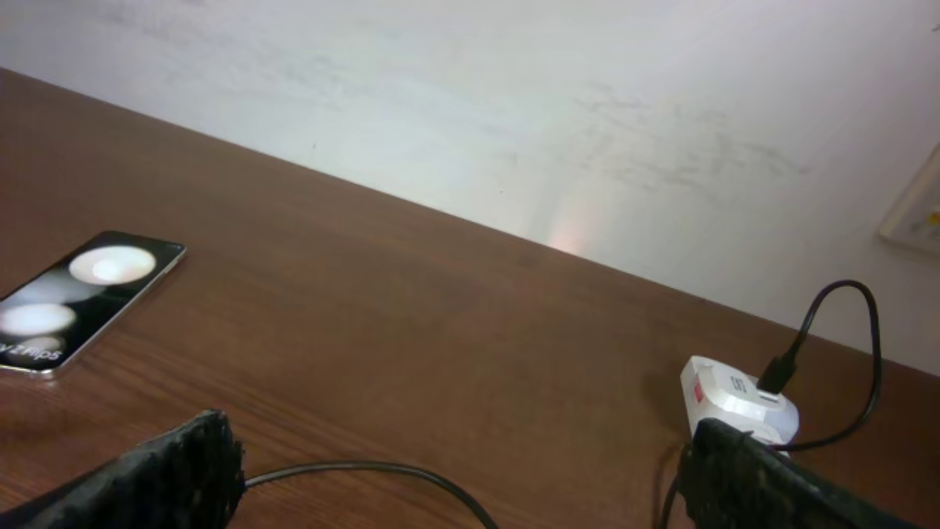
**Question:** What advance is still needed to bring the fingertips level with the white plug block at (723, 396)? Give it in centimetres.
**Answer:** 19.6 centimetres

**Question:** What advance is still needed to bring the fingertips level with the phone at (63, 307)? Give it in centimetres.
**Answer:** 21.1 centimetres

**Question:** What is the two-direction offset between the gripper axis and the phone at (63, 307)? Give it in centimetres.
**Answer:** Left: 28.0 centimetres / down: 9.3 centimetres

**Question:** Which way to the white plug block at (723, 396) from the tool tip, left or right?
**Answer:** Right

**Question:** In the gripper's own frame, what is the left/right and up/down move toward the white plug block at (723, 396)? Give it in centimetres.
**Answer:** Right: 18.1 centimetres / down: 15.4 centimetres

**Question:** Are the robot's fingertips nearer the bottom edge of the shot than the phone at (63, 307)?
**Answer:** Yes

